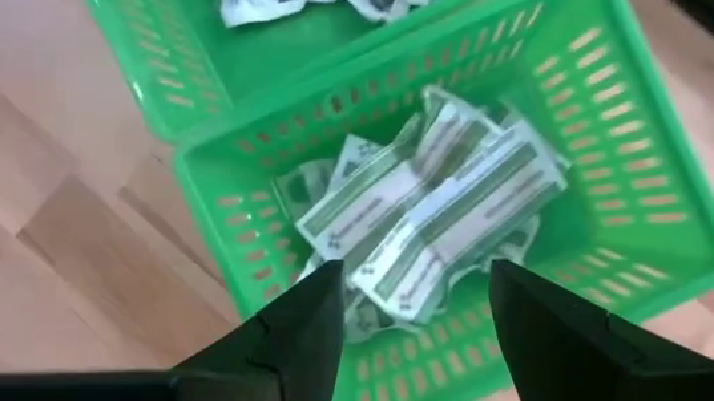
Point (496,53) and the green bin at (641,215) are 8.5 cm apart.
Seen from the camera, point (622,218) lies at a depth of 17.0 cm.
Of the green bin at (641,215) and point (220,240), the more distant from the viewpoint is the green bin at (641,215).
